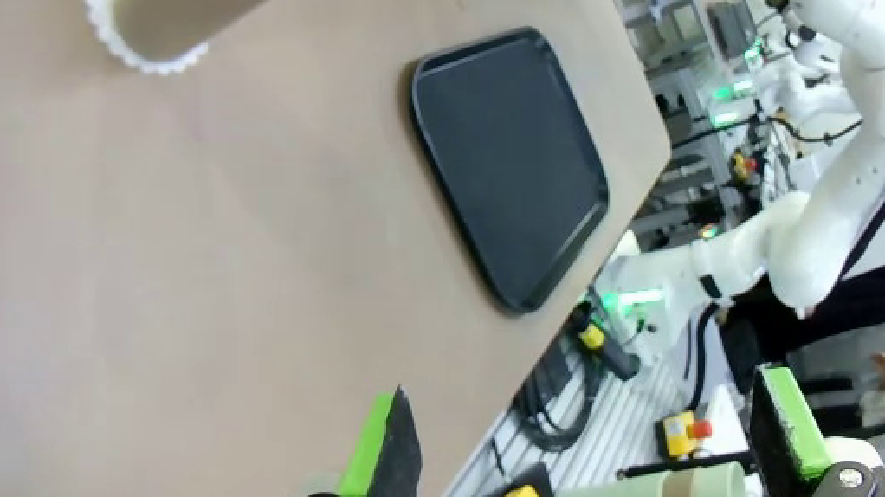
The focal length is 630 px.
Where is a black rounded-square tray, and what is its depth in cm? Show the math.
Pixel: (511, 165)
Edges: (465, 48), (565, 273)
Apparent span = sqrt((565 - 465)^2 + (273 - 48)^2) = 246 px
Physical span: about 25.2 cm
Depth = focal length * physical span / apparent span = 630 * 25.2 / 246 = 64.5 cm
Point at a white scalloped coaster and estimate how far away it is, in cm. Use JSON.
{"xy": [103, 7], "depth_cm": 31.7}
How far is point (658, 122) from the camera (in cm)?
109.7
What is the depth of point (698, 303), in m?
1.044
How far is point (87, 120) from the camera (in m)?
0.295
